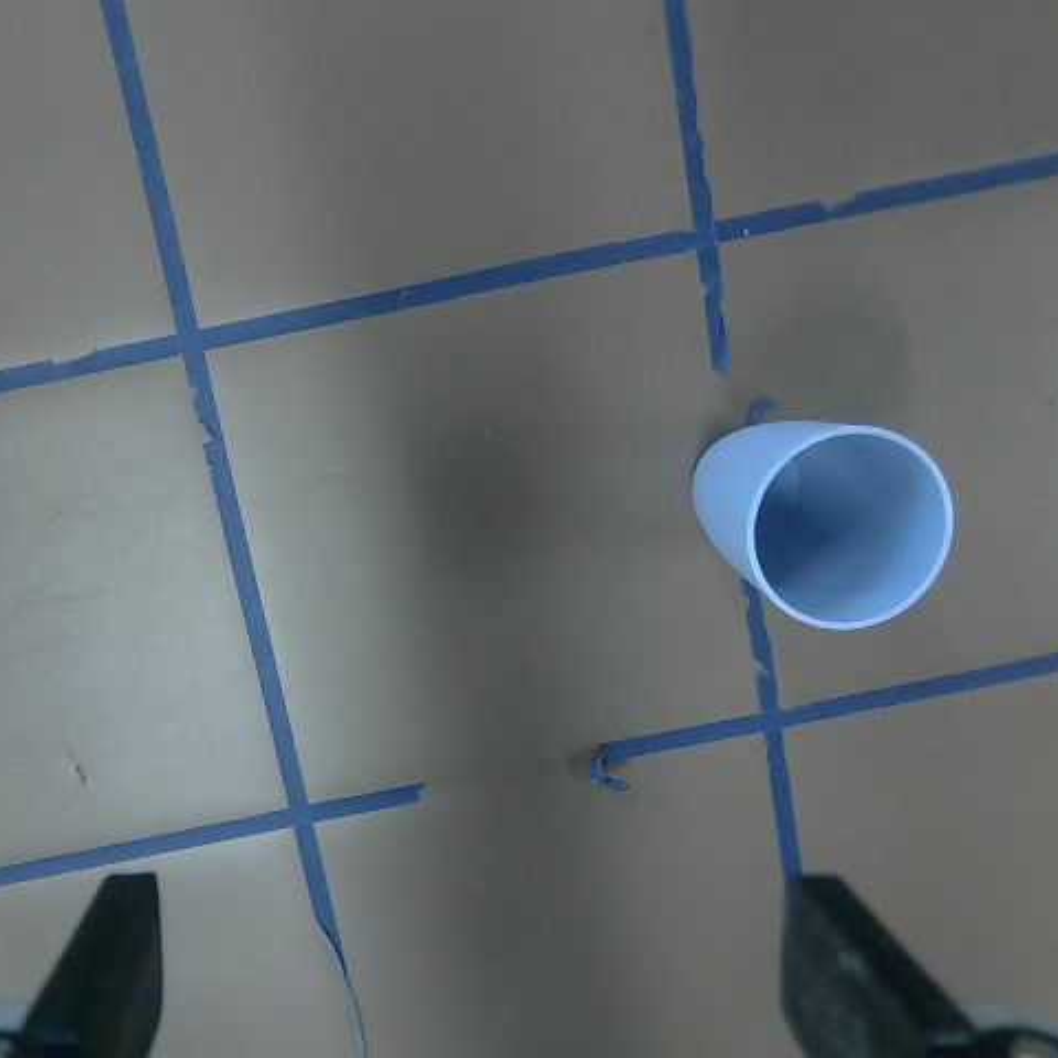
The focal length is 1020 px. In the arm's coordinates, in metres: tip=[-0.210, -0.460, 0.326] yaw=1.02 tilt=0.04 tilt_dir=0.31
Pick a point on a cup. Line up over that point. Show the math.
Cup: pixel (827, 512)
Spot straight below the gripper: (394, 555)
Gap right in the image ≈ 0.199 m
Gap up in the image ≈ 0.019 m
Image right, in the arm's axes = (cos(yaw), sin(yaw)) = (cos(1.02), sin(1.02)) = (0.523, 0.852)
Image up, in the arm's axes = (-sin(yaw), cos(yaw)) = (-0.852, 0.523)
Move = gap right × image right + gap up × image up = 0.199 × (0.523, 0.852) + 0.019 × (-0.852, 0.523) = (0.088, 0.179) m
Target = tip + move = (-0.210, -0.460) + (0.088, 0.179) = (-0.122, -0.281) m
Length of the move = √(0.088² + 0.179²) = 0.199 m
Lined up to begin with (within 0.02 m)? 0.199 ≥ 0.02, so no
